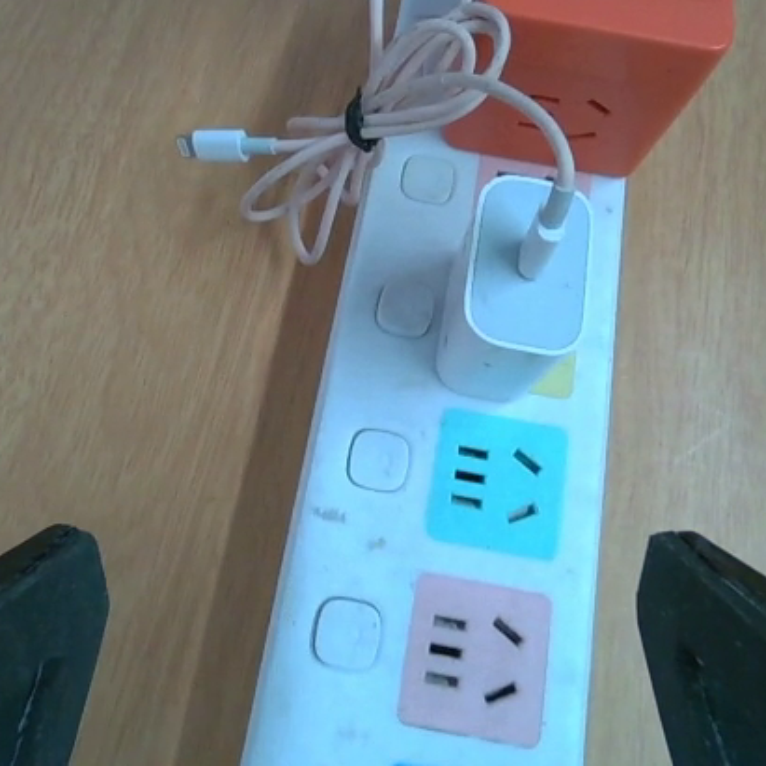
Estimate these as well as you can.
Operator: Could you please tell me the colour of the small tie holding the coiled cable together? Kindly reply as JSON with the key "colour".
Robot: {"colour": "black"}
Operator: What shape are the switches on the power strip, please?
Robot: Squares with rounded corners
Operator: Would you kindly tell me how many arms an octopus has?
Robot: Eight arms
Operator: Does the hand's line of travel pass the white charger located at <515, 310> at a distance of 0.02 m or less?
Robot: nope
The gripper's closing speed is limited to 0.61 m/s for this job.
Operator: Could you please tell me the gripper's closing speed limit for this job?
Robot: 0.61 m/s
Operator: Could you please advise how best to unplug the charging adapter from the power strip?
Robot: Grip its body, not the cable
